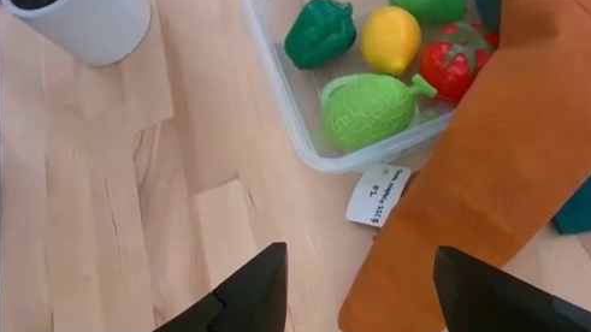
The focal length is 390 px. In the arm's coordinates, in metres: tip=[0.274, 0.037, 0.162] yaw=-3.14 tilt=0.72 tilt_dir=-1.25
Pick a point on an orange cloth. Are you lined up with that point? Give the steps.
Orange cloth: pixel (557, 92)
Going straight down, the gripper lands at: (398, 295)
Offset right in the image ~ 0.089 m
Offset up in the image ~ 0.095 m
Image right, in the arm's axes = (cos(yaw), sin(yaw)) = (cos(-3.14), sin(-3.14)) = (-1.000, -0.002)
Image up, in the arm's axes = (-sin(yaw), cos(yaw)) = (0.002, -1.000)
Move = offset right * image right + offset up * image up = 0.089 * (-1.000, -0.002) + 0.095 * (0.002, -1.000) = (-0.089, -0.095) m
Goal = tip + move = (0.274, 0.037) + (-0.089, -0.095) = (0.185, -0.058) m
Distance to move = sqrt((-0.089)**2 + (-0.095)**2) = 0.130 m
Lined up (within 0.02 m)? 0.130 >= 0.02, so no
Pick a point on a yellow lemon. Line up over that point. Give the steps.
Yellow lemon: pixel (391, 28)
Going straight down, the gripper lands at: (398, 295)
Offset right in the image ~ 0.007 m
Offset up in the image ~ 0.176 m
Image right, in the arm's axes = (cos(yaw), sin(yaw)) = (cos(-3.14), sin(-3.14)) = (-1.000, -0.002)
Image up, in the arm's axes = (-sin(yaw), cos(yaw)) = (0.002, -1.000)
Move = offset right * image right + offset up * image up = 0.007 * (-1.000, -0.002) + 0.176 * (0.002, -1.000) = (-0.007, -0.176) m
Goal = tip + move = (0.274, 0.037) + (-0.007, -0.176) = (0.267, -0.139) m
Distance to move = sqrt((-0.007)**2 + (-0.176)**2) = 0.176 m
Lined up already (within 0.02 m)? 0.176 >= 0.02, so no
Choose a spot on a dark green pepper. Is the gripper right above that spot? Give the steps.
Dark green pepper: pixel (321, 34)
Going straight down, the gripper lands at: (398, 295)
Offset right in the image ~ -0.042 m
Offset up in the image ~ 0.182 m
Image right, in the arm's axes = (cos(yaw), sin(yaw)) = (cos(-3.14), sin(-3.14)) = (-1.000, -0.002)
Image up, in the arm's axes = (-sin(yaw), cos(yaw)) = (0.002, -1.000)
Move = offset right * image right + offset up * image up = -0.042 * (-1.000, -0.002) + 0.182 * (0.002, -1.000) = (0.042, -0.182) m
Goal = tip + move = (0.274, 0.037) + (0.042, -0.182) = (0.316, -0.145) m
Distance to move = sqrt(0.042**2 + (-0.182)**2) = 0.187 m
Lined up (within 0.02 m)? 0.187 >= 0.02, so no
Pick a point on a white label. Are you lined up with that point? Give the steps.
White label: pixel (384, 179)
Going straight down, the gripper lands at: (398, 295)
Offset right in the image ~ -0.007 m
Offset up in the image ~ 0.081 m
Image right, in the arm's axes = (cos(yaw), sin(yaw)) = (cos(-3.14), sin(-3.14)) = (-1.000, -0.002)
Image up, in the arm's axes = (-sin(yaw), cos(yaw)) = (0.002, -1.000)
Move = offset right * image right + offset up * image up = -0.007 * (-1.000, -0.002) + 0.081 * (0.002, -1.000) = (0.007, -0.081) m
Goal = tip + move = (0.274, 0.037) + (0.007, -0.081) = (0.281, -0.044) m
Distance to move = sqrt(0.007**2 + (-0.081)**2) = 0.081 m
Lined up (within 0.02 m)? 0.081 >= 0.02, so no
